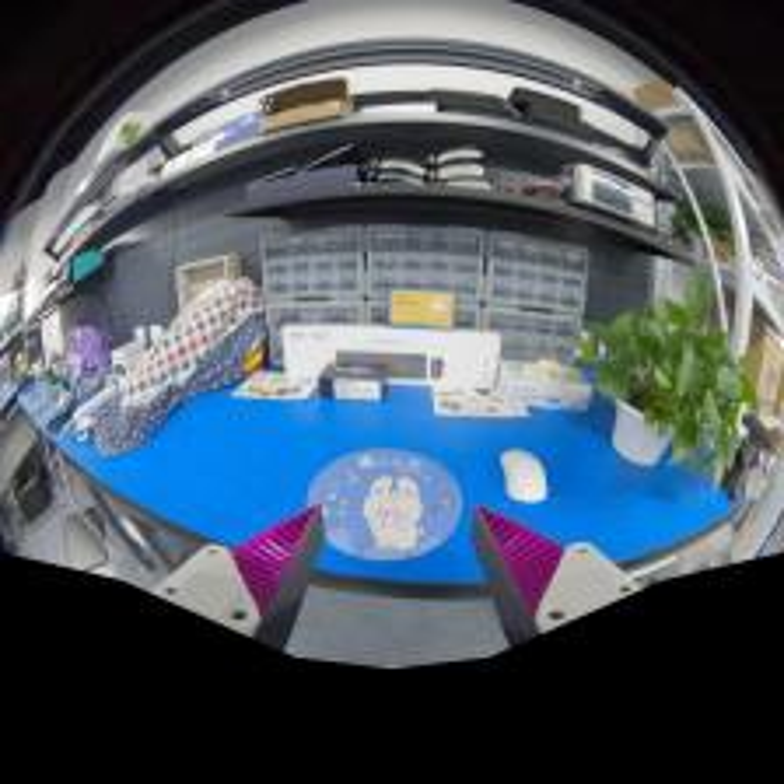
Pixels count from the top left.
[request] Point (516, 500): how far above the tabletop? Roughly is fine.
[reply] about 0 centimeters
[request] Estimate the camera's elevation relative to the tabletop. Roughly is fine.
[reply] about 31 centimeters
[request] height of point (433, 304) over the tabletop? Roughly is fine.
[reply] about 20 centimeters
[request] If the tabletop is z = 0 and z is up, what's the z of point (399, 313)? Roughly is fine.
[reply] about 18 centimeters
